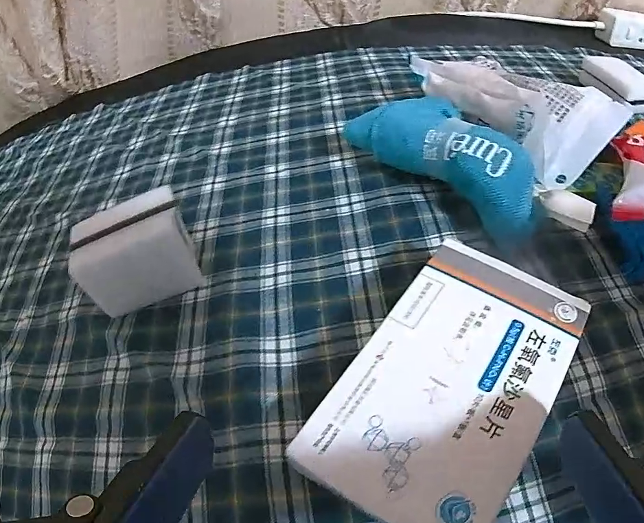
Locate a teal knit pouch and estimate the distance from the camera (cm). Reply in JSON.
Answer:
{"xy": [456, 159], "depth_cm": 17.8}

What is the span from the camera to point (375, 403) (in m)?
0.123

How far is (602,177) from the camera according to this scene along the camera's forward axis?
0.192 metres

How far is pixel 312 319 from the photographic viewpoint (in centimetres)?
17.4

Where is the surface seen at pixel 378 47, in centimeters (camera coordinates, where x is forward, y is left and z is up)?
(36.9, -4.7, 20.8)

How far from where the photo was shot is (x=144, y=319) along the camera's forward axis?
0.614 ft

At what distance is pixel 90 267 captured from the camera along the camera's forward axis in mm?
159

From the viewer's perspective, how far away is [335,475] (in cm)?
11.1

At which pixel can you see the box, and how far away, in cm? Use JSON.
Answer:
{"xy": [442, 392], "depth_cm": 12.1}

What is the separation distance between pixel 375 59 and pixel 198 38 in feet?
0.644

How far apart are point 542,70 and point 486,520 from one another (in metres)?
0.368

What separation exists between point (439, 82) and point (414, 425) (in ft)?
0.669

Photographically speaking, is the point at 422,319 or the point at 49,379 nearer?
the point at 422,319

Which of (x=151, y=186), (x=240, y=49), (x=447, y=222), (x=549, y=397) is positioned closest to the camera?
(x=549, y=397)

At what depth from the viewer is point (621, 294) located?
0.158 m

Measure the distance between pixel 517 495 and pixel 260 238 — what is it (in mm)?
161

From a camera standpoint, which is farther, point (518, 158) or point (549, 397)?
point (518, 158)

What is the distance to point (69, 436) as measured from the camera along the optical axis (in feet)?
0.494

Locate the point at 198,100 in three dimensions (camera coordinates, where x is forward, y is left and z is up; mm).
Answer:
(337, 109, 138)

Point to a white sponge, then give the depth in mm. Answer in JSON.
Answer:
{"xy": [136, 252], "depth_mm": 164}
